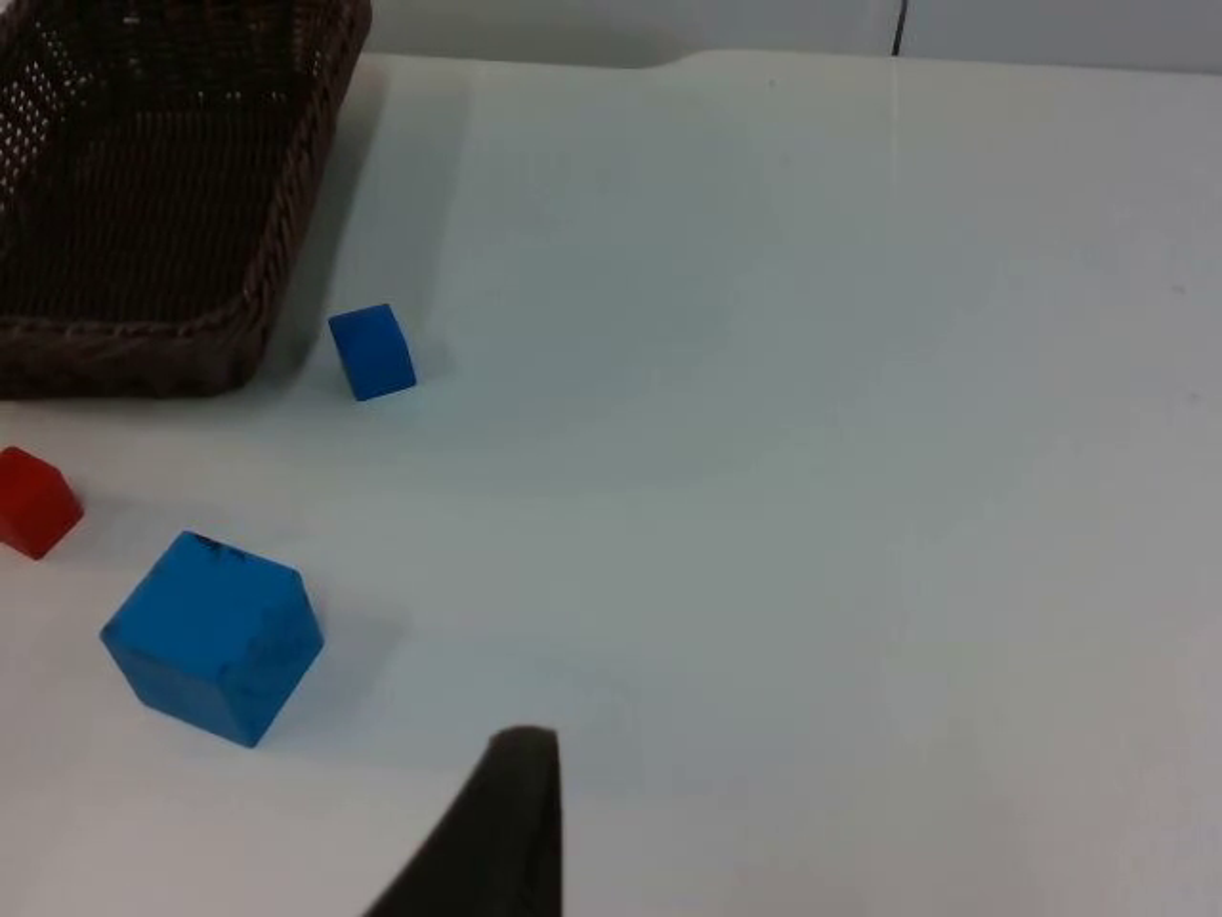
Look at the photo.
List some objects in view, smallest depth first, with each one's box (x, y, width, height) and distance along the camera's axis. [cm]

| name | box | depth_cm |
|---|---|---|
| small blue cube | [101, 533, 222, 214] | 39.5 |
| small blue cube | [328, 306, 88, 95] | 51.6 |
| dark brown wicker basket | [0, 0, 370, 397] | 64.5 |

